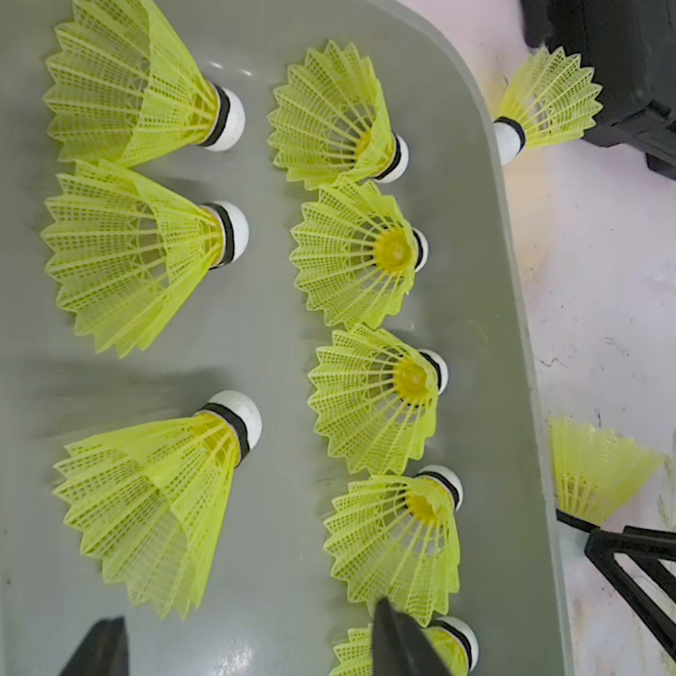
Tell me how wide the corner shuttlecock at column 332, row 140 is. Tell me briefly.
I'd estimate 57 millimeters.
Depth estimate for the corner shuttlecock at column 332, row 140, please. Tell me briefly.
I'd say 287 millimeters.
